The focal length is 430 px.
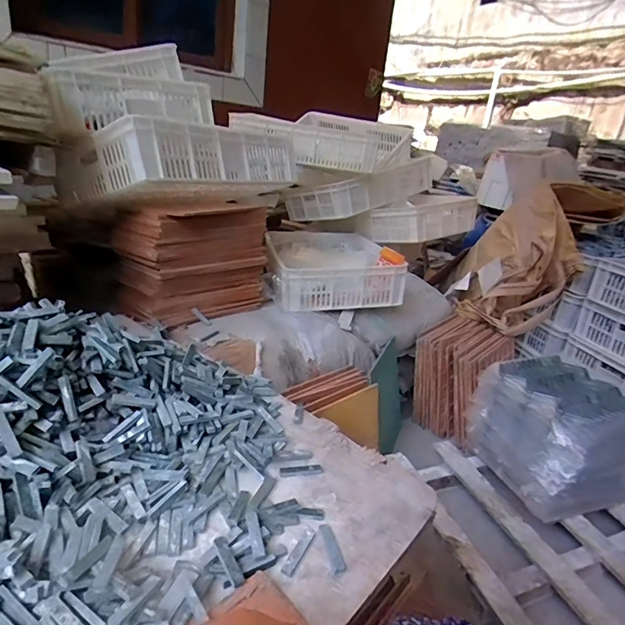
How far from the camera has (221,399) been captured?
73.8 centimetres

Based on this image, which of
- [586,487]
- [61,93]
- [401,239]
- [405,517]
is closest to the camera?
[405,517]

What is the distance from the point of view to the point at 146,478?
582 millimetres

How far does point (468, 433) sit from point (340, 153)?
3.532 ft

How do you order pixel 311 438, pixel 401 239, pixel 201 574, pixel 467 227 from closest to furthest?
1. pixel 201 574
2. pixel 311 438
3. pixel 401 239
4. pixel 467 227

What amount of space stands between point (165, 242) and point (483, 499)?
1.048 m

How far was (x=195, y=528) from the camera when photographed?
530 millimetres

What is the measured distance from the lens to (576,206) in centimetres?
165.9

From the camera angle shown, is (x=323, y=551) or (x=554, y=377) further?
(x=554, y=377)

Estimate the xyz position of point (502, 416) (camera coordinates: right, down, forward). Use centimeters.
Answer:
(51.5, 28.1, 117.4)

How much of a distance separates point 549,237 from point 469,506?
3.239 ft

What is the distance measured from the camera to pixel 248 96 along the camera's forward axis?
2.310 metres

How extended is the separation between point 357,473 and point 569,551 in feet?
2.475

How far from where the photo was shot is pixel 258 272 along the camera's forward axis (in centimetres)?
125.8

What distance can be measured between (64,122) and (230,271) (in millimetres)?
497

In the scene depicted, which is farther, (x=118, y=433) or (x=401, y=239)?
(x=401, y=239)

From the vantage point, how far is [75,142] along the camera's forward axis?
0.958 meters

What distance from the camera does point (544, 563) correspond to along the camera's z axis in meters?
0.980

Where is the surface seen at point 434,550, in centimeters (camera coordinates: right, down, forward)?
(28.4, 55.6, 101.2)

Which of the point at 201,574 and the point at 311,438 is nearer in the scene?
the point at 201,574

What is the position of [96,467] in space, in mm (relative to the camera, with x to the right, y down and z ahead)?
(-284, 204, 570)

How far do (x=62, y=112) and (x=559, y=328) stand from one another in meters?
1.727

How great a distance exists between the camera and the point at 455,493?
1.209 meters
